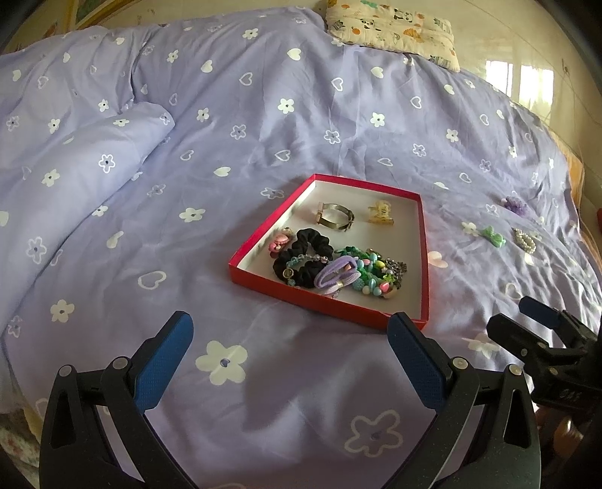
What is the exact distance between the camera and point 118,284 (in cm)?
23.2

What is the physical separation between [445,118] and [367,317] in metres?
0.648

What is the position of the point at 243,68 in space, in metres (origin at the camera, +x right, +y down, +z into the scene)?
(-0.121, -0.468, 0.467)

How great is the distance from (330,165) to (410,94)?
354 mm

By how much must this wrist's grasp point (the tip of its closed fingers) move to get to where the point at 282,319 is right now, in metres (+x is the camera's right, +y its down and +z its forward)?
(-0.007, 0.034, 0.085)

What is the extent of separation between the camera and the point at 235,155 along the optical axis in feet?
1.662

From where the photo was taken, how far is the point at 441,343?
164mm

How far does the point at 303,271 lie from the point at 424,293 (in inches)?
5.28

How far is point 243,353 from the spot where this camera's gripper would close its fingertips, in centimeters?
8.6

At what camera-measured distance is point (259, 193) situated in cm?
40.4

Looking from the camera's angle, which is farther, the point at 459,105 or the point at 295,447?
the point at 459,105

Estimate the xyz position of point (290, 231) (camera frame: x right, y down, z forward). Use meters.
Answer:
(0.001, -0.022, 0.323)

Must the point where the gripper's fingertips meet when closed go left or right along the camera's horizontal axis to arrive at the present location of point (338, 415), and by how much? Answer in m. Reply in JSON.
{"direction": "right", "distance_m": 0.034}

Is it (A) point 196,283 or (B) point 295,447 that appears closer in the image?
(B) point 295,447

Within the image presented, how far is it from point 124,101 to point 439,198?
938 millimetres

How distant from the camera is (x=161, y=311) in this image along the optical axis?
21.0 centimetres

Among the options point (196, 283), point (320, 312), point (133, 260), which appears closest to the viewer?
point (320, 312)

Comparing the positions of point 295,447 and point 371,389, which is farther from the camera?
point 371,389

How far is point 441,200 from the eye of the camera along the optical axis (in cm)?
39.0

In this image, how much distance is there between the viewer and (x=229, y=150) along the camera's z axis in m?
0.516

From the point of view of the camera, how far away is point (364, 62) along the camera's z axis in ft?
1.508

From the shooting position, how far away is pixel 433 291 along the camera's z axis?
0.756 feet

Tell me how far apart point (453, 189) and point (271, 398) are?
21.11 inches

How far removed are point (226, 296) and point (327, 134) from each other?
0.473m

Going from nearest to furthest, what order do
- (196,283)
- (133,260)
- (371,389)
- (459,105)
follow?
(371,389) < (196,283) < (133,260) < (459,105)

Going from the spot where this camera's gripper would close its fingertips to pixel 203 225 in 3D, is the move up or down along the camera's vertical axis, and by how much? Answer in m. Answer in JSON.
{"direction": "up", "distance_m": 0.068}

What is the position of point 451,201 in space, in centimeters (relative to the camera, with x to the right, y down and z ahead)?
(33.0, -9.4, 38.7)
